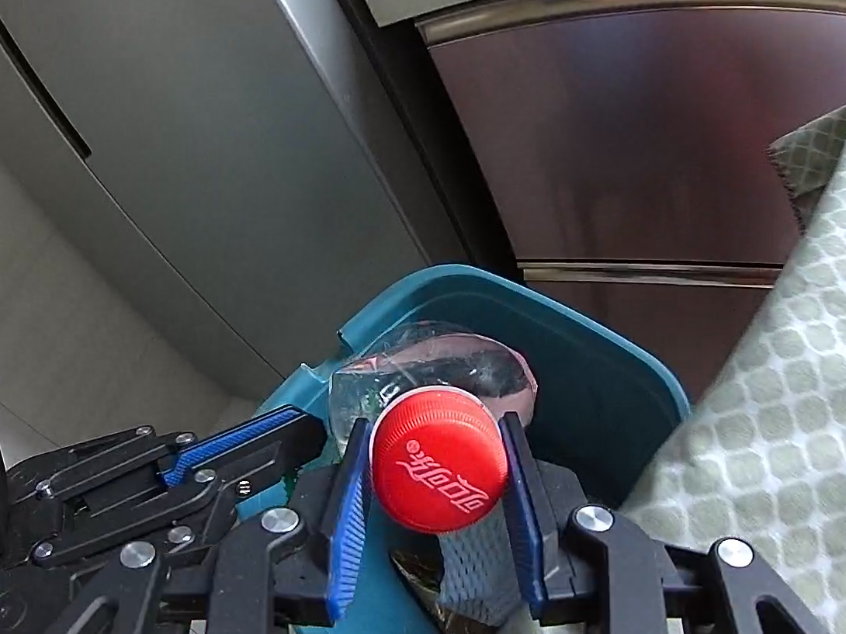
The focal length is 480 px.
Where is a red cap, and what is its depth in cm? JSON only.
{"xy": [438, 469], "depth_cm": 9.6}
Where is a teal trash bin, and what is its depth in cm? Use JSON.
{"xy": [592, 335], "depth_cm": 20.6}
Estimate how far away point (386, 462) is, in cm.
9.7
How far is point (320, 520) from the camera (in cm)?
8.2
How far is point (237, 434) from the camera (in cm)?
16.1
